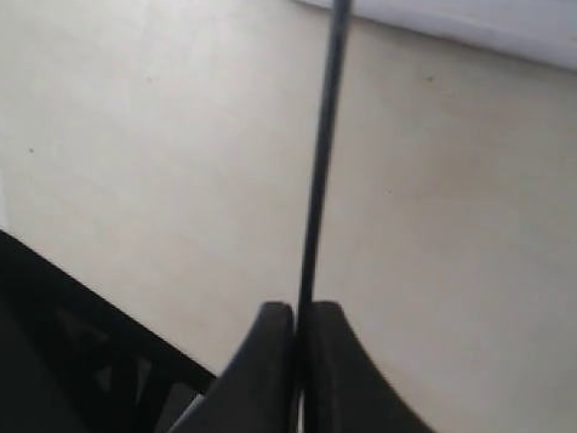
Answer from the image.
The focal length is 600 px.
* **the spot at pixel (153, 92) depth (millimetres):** 241
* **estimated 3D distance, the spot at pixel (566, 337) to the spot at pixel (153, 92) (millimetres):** 173
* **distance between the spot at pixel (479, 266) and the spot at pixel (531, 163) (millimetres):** 36
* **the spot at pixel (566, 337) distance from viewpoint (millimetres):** 179
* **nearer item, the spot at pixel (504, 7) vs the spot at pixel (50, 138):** spot at pixel (504, 7)
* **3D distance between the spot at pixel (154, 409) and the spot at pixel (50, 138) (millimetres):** 204
